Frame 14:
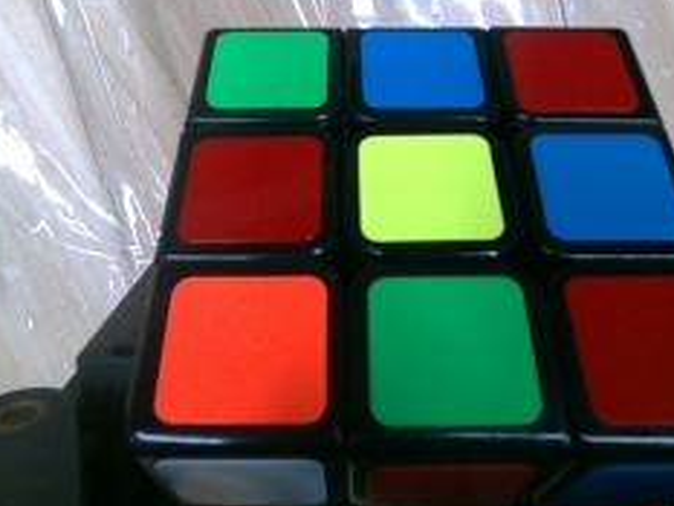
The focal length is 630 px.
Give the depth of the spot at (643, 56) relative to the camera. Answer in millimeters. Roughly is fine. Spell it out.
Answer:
Two hundred sixty-three millimetres
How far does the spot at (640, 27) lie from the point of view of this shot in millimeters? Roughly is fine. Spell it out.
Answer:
Two hundred sixty-one millimetres
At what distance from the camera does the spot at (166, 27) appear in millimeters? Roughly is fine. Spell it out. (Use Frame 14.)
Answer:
Two hundred thirty-five millimetres
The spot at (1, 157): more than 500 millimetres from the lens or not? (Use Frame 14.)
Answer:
No
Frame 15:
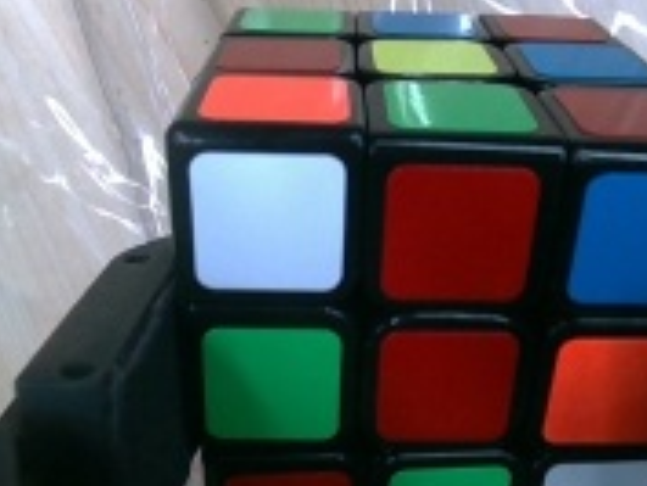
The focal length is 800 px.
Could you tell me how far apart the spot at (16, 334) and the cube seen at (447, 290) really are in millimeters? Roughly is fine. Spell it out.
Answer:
One hundred ninety-four millimetres
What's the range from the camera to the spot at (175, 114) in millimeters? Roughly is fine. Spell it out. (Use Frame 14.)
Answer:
Two hundred forty millimetres
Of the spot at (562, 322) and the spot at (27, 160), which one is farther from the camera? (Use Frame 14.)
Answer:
The spot at (27, 160)
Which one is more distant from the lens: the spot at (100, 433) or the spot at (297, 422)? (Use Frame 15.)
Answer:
The spot at (297, 422)
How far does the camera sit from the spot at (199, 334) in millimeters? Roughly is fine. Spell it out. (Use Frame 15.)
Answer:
Eighty-five millimetres
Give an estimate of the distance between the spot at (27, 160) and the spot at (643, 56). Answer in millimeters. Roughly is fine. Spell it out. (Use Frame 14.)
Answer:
Two hundred fifty-two millimetres
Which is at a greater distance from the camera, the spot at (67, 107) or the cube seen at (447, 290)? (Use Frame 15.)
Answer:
The spot at (67, 107)
